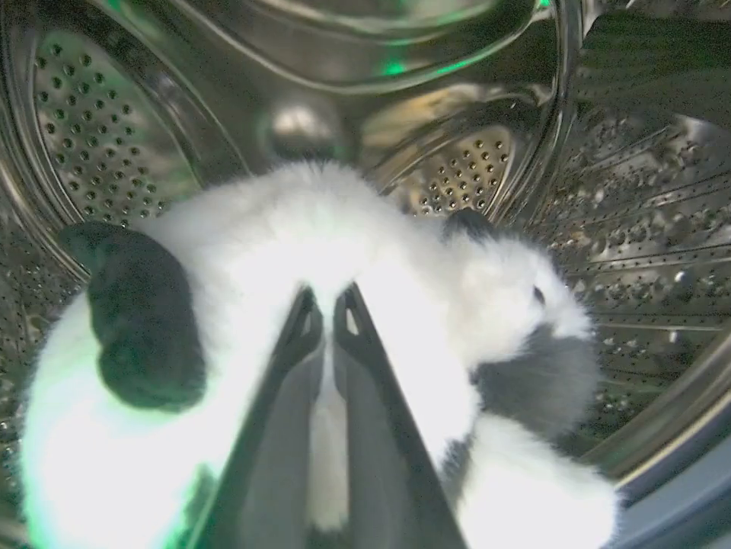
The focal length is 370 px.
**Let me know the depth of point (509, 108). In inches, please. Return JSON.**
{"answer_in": 15.0}

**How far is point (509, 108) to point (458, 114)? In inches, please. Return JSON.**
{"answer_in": 1.9}

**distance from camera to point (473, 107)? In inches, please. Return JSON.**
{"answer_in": 15.1}

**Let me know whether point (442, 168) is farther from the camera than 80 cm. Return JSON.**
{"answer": false}

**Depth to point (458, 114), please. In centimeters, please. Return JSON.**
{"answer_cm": 38.8}

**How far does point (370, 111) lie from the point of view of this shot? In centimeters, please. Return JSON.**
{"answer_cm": 36.9}

